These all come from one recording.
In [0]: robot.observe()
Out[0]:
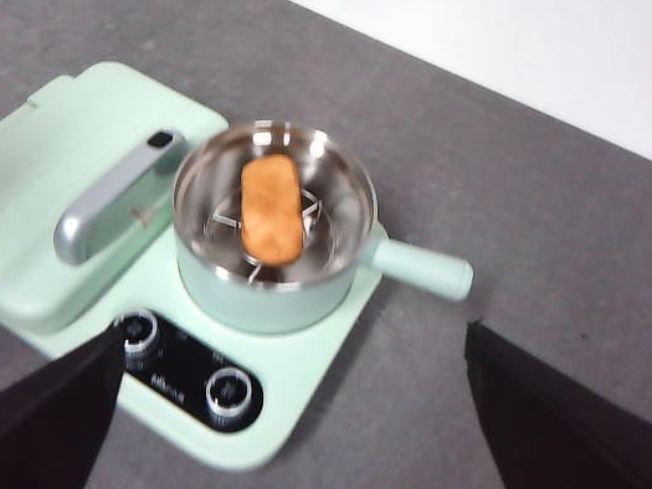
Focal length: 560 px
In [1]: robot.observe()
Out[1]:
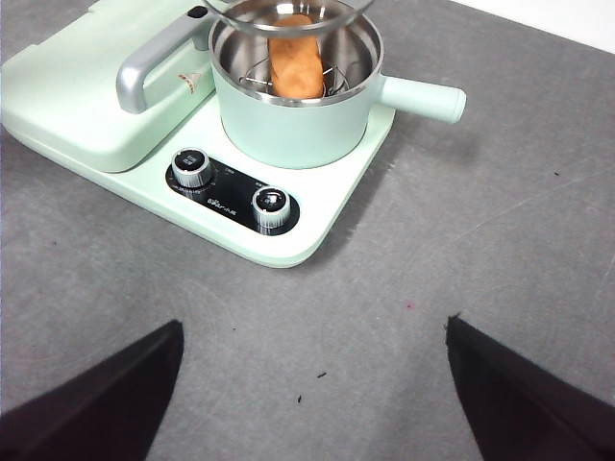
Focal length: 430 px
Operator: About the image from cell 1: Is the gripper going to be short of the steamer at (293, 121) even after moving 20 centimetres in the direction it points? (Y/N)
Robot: Y
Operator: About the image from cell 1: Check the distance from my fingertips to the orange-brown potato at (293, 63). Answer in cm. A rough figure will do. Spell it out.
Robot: Thirty-two centimetres
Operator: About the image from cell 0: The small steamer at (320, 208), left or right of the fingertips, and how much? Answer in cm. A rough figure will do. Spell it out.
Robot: Two centimetres to the right
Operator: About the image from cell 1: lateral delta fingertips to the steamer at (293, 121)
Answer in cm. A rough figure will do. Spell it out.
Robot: Two centimetres to the left
